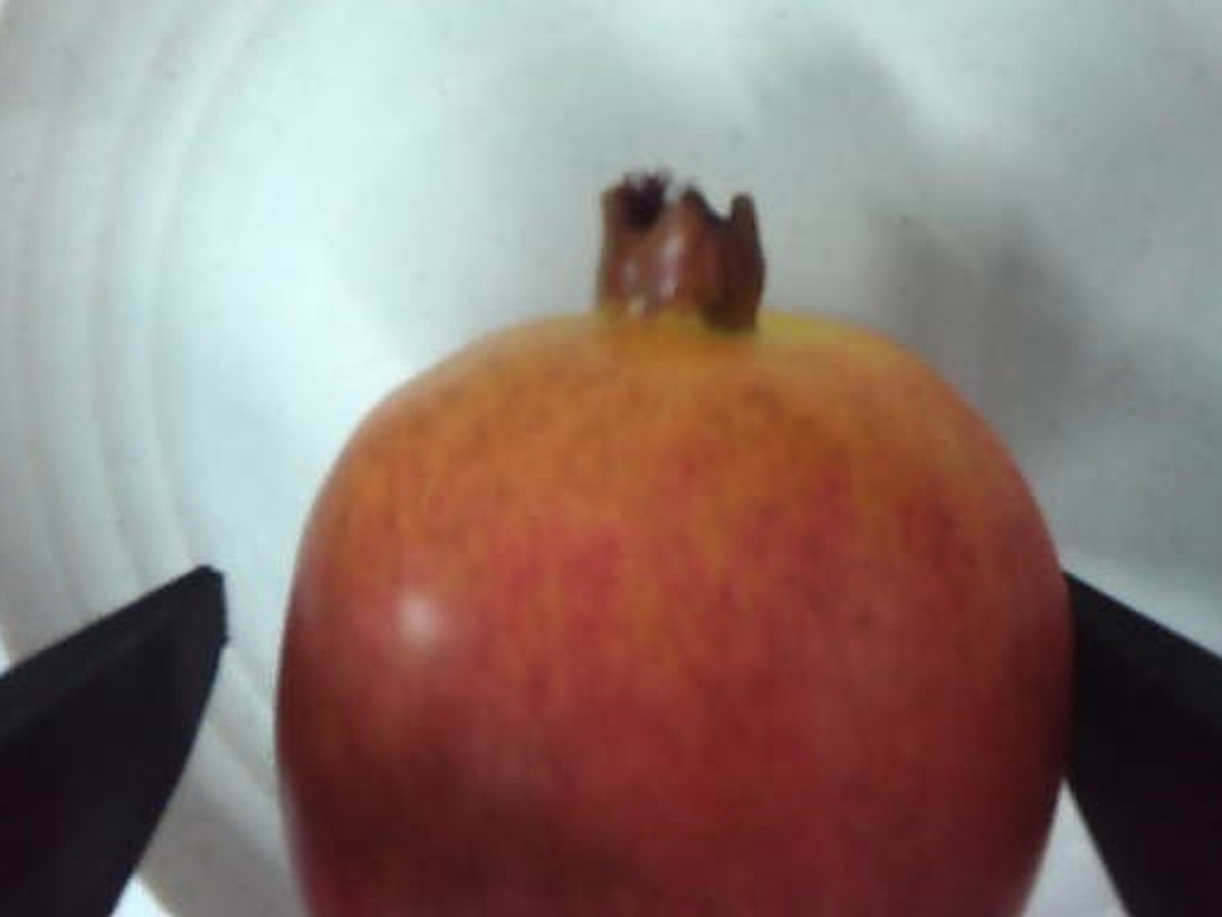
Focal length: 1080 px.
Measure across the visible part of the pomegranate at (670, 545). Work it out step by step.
Real span ≈ 6.7 cm
Opposite edges: (301, 545), (1048, 545)
Span in the image = 1048 - 301 = 747 px
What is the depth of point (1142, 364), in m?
0.125
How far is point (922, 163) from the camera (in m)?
0.127
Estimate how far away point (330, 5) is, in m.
0.138
